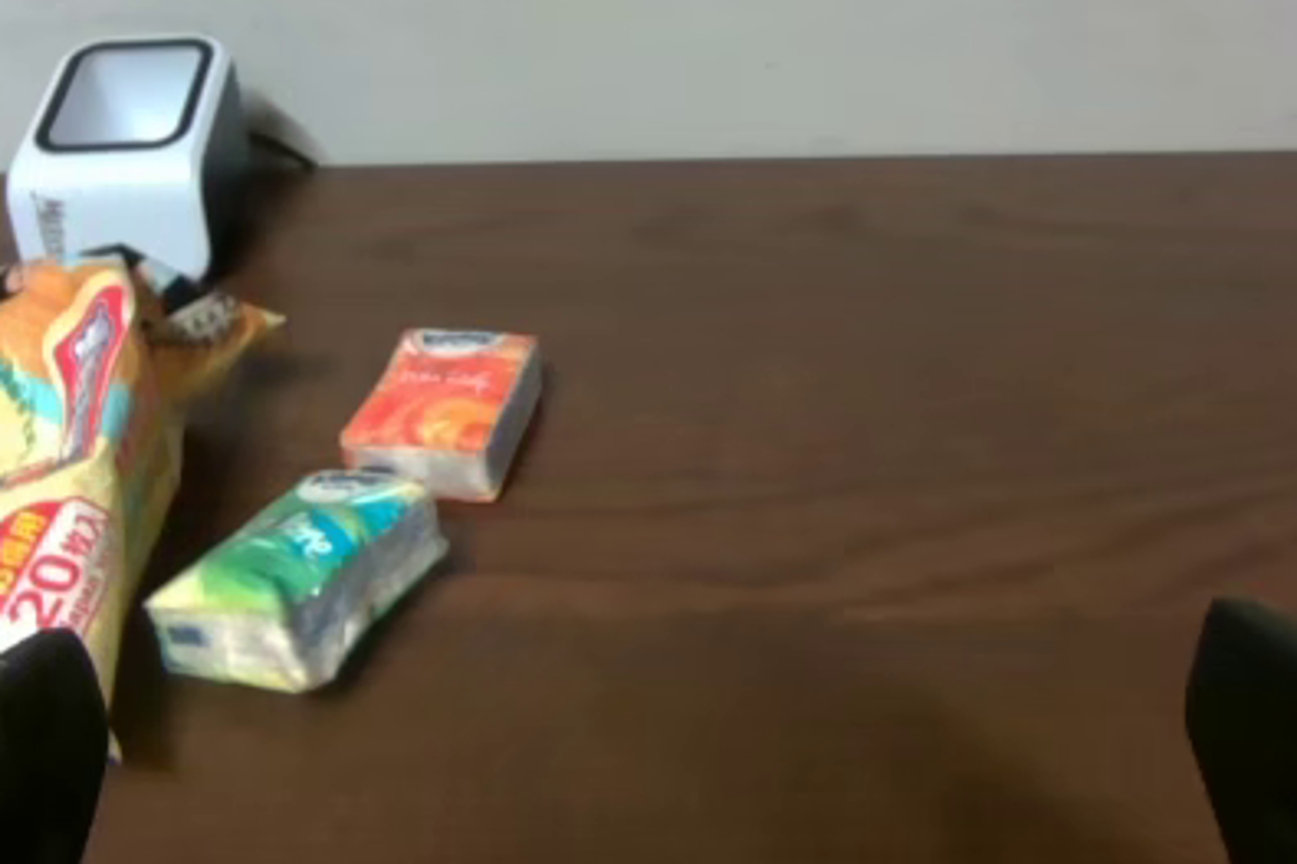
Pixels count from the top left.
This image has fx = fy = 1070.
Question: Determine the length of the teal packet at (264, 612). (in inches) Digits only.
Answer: 3.2

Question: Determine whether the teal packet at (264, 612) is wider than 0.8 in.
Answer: Yes.

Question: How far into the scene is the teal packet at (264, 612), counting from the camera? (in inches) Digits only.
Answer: 11.0

